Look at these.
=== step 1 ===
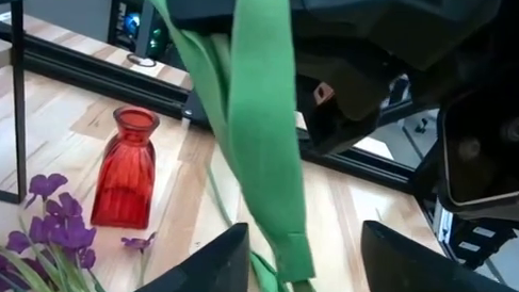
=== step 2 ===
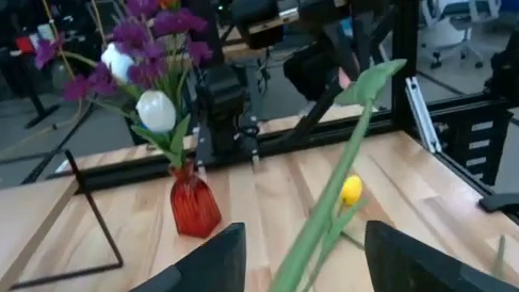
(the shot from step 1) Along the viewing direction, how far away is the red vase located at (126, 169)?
305 mm
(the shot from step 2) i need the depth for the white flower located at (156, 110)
354 mm
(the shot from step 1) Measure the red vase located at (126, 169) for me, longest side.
115 mm
